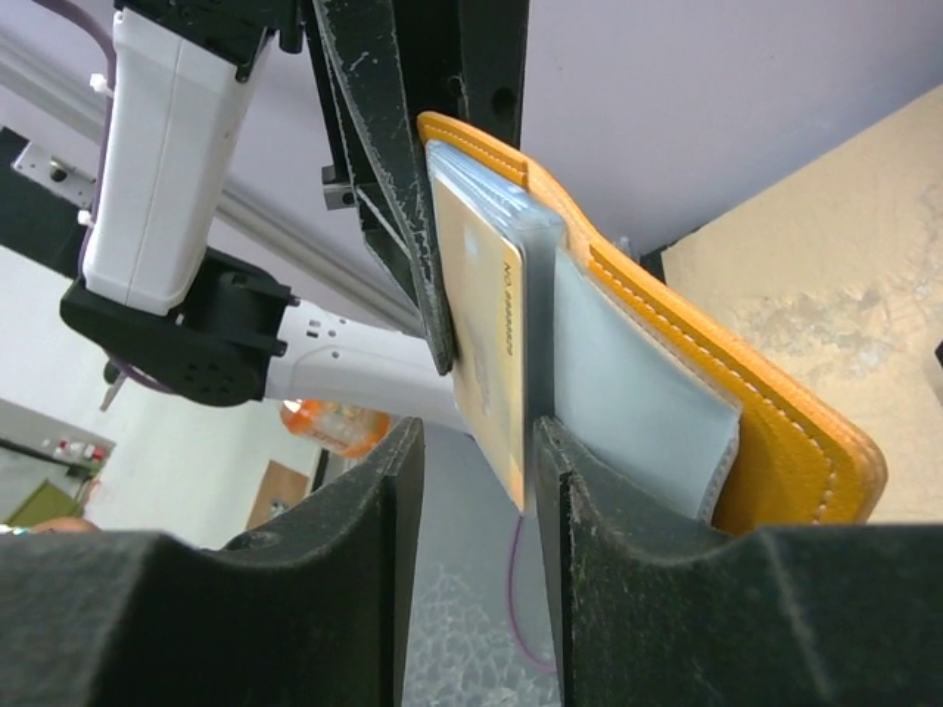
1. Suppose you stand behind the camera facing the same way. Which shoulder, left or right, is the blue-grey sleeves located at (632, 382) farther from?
left
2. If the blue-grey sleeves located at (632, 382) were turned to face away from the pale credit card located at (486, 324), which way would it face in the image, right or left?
right
